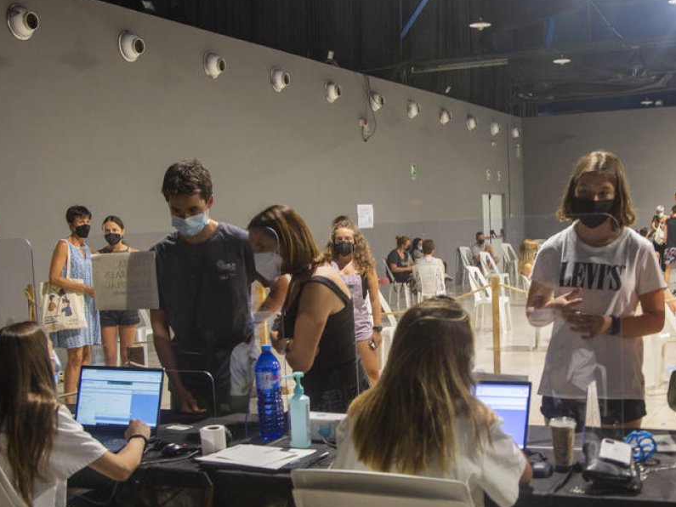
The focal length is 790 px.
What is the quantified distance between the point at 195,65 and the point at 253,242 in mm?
5874

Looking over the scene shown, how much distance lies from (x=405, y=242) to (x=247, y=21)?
333 centimetres

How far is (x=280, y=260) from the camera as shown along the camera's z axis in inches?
112

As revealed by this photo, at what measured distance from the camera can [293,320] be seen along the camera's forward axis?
2.85 m

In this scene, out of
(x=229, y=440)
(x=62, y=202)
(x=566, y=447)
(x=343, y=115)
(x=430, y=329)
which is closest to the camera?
(x=430, y=329)

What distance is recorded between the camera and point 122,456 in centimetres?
234

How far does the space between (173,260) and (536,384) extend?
59.5 inches

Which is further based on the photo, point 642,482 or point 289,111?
point 289,111

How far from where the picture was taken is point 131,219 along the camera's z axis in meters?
7.73

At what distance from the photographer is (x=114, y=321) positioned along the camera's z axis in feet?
11.6

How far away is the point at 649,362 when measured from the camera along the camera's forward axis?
555cm

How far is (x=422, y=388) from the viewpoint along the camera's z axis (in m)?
1.76

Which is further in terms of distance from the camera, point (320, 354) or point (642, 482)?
point (320, 354)

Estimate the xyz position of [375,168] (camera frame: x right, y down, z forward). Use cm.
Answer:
(57, -129, 1194)

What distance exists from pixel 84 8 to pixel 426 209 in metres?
7.57

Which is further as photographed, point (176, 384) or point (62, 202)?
point (62, 202)

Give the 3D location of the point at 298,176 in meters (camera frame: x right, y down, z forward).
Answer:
(-0.49, -0.99, 10.18)

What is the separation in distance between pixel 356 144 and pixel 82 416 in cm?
881

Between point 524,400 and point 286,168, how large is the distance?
25.8ft

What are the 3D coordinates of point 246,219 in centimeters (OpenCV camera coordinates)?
(-105, -40, 920)

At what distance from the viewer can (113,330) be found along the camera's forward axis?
3623 mm

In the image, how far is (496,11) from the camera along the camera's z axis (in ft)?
28.7

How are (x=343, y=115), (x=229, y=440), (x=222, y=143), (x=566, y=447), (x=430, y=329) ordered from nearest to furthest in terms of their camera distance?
1. (x=430, y=329)
2. (x=566, y=447)
3. (x=229, y=440)
4. (x=222, y=143)
5. (x=343, y=115)
